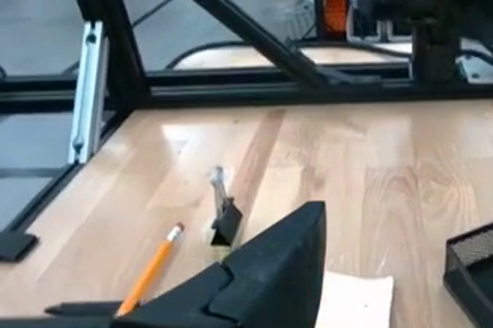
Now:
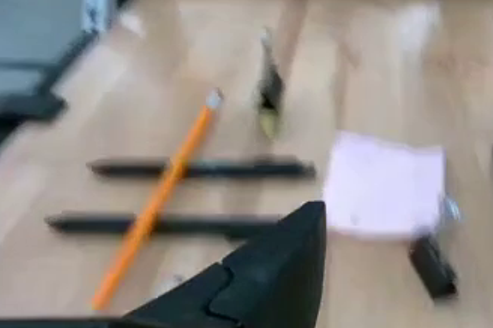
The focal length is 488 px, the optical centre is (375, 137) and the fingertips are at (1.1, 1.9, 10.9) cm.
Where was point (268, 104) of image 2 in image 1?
[220, 239]
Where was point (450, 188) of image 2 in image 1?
[396, 320]
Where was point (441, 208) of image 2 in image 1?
out of view
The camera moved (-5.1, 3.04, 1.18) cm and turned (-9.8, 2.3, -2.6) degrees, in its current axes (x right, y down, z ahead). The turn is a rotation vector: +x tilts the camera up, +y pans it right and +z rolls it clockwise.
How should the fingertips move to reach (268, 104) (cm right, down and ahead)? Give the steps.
Match in image 1: (220, 239)
Lens distortion: small
Without the rotation = (220, 239) rotated by (9.8, -2.3, 2.6) degrees = (199, 147)
Disparity in x = 199 - 268 = -69 px
Pixels from centre = 199 - 375 = -176 px
Depth = (focal length * move right - pixels from centre * move ahead) / disparity = (488 * (-5.1) - (-176) * 1.18) / (-69) = (-2488.8 - (-207.68)) / (-69) = -2281.12 / (-69) = 33.1 cm
Right of the camera = (x - centre x) * depth / focal length = (268 - 375) * 33.1 / 488 = -7.3 cm
Down from the camera = (y - centre y) * depth / focal length = (104 - 137) * 33.1 / 488 = -2.2 cm
From the fingertips = (right, down, depth) - fingertips = (-7.3, -2.2, 33.1) - (1.1, 1.9, 10.9) = (-8.4, -4.1, 22.2) cm
Between the fingers? no
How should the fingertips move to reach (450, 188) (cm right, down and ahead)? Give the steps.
Match in image 1: (396, 320)
Lens distortion: small
Without the rotation = (396, 320) rotated by (9.8, -2.3, 2.6) degrees = (370, 230)
Disparity in x = 370 - 450 = -80 px
Pixels from centre = 370 - 375 = -5 px
Depth = (focal length * move right - pixels from centre * move ahead) / disparity = (488 * (-5.1) - (-5) * 1.18) / (-80) = (-2488.8 - (-5.9)) / (-80) = -2482.9 / (-80) = 31.0 cm
Right of the camera = (x - centre x) * depth / focal length = (450 - 375) * 31.0 / 488 = 4.8 cm
Down from the camera = (y - centre y) * depth / focal length = (188 - 137) * 31.0 / 488 = 3.2 cm
From the fingertips = (right, down, depth) - fingertips = (4.8, 3.2, 31.0) - (1.1, 1.9, 10.9) = (3.7, 1.3, 20.1) cm
Between the fingers? no
